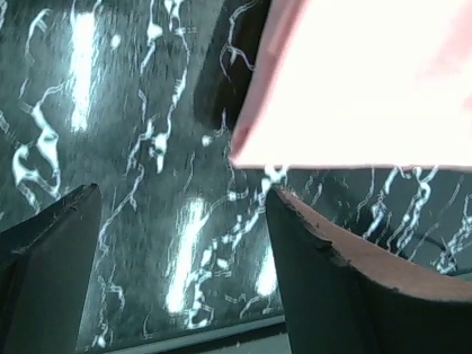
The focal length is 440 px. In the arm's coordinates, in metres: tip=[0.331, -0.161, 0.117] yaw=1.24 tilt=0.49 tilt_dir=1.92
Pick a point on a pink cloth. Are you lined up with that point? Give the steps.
Pink cloth: pixel (403, 55)
Spot straight below the gripper: (107, 72)
Offset right in the picture ~ 0.165 m
Offset up in the picture ~ 0.003 m
Picture right, in the arm's axes = (cos(yaw), sin(yaw)) = (cos(1.24), sin(1.24)) = (0.325, 0.946)
Picture up, in the arm's axes = (-sin(yaw), cos(yaw)) = (-0.946, 0.325)
Move = offset right * picture right + offset up * picture up = 0.165 * (0.325, 0.946) + 0.003 * (-0.946, 0.325) = (0.051, 0.157) m
Goal = tip + move = (0.331, -0.161) + (0.051, 0.157) = (0.382, -0.004) m
Distance to move = sqrt(0.051**2 + 0.157**2) = 0.165 m
Lined up (within 0.02 m)? 0.165 >= 0.02, so no
